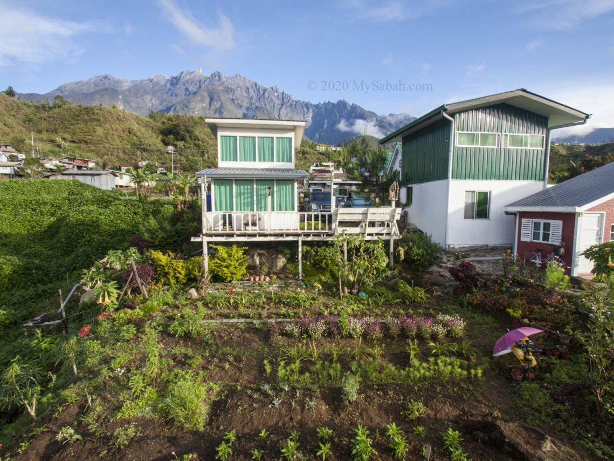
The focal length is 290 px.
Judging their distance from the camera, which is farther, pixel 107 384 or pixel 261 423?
pixel 107 384

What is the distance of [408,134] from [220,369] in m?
15.5

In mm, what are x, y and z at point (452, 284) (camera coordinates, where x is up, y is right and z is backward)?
(-1926, 5217, -10252)

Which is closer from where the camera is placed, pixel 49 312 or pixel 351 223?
pixel 49 312

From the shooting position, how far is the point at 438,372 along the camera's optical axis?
17.7ft

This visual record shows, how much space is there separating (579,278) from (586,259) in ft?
2.66

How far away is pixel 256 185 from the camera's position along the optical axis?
13.0 m

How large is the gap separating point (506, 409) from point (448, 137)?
1135 cm

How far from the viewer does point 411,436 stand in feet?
12.9

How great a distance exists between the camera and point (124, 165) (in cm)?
4641

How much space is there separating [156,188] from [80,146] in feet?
123

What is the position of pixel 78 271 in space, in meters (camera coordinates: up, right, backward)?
(-1.81, -10.14, -12.74)

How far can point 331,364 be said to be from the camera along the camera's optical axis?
226 inches

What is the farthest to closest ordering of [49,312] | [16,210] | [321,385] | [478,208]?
[16,210], [478,208], [49,312], [321,385]

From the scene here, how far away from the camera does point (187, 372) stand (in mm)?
5498

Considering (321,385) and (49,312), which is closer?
(321,385)

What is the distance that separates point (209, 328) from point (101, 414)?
270 centimetres

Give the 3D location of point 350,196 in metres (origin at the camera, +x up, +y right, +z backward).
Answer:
(2.42, 3.10, -20.31)

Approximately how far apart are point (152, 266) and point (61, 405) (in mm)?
6048

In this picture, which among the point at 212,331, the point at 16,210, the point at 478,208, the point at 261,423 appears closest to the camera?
the point at 261,423

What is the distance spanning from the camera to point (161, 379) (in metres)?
5.36

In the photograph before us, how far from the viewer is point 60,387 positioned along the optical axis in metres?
5.50

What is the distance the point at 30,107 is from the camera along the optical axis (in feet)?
217
